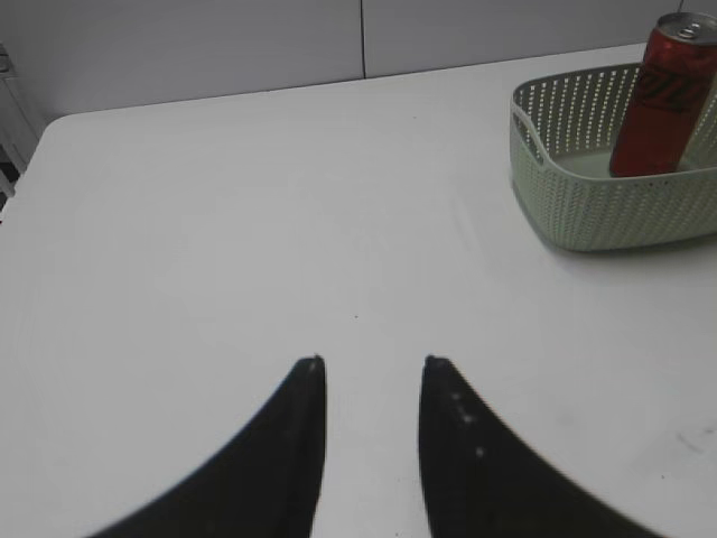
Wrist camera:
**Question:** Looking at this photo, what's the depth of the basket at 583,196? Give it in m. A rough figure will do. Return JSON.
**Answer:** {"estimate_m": 0.39}

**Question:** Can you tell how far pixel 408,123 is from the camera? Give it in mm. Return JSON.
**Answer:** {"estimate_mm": 607}

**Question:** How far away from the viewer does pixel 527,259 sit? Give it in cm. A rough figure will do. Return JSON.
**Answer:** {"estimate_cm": 45}

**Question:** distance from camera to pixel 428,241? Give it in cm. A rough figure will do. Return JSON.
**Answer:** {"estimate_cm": 47}

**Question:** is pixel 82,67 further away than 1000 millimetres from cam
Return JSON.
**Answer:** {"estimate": false}

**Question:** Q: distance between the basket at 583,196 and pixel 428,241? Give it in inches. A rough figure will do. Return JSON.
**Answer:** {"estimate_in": 5}

